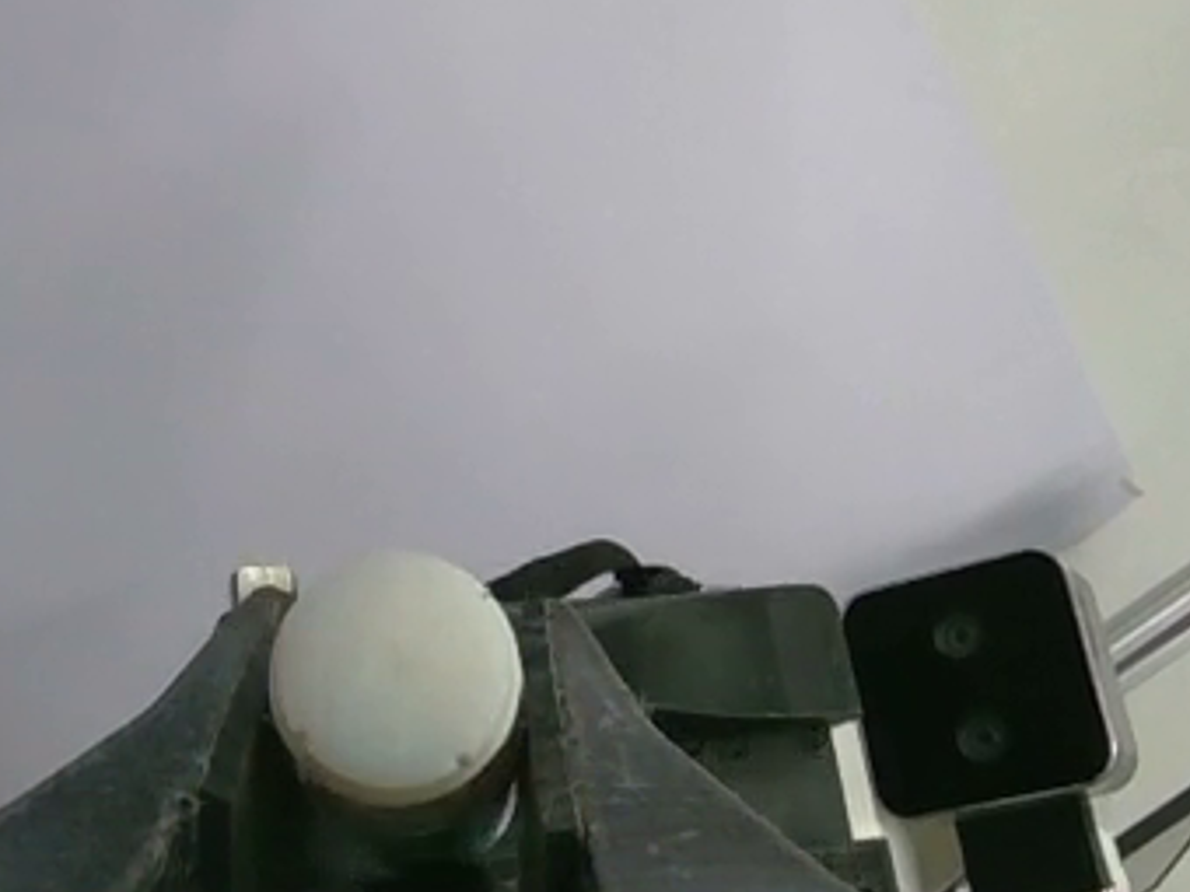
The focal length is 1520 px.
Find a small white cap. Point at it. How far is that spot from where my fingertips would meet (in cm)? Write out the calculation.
Where the fingertips would meet: pixel (424, 621), depth ≈ 14.9 cm
Small white cap: pixel (393, 645), depth ≈ 10.6 cm
Ahead = object depth − fingertip depth = 10.6 − 14.9 = -4.3 cm
Right of the fingertips ≈ 0.0 cm
Down from the fingertips ≈ -0.3 cm
Total distance = √(ahead² + right² + down²) = √((-4.3)² + 0.0² + (-0.3)²) = 4.3 cm
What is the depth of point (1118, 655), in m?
0.854
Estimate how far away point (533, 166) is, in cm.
83.5
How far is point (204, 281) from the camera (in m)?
0.803
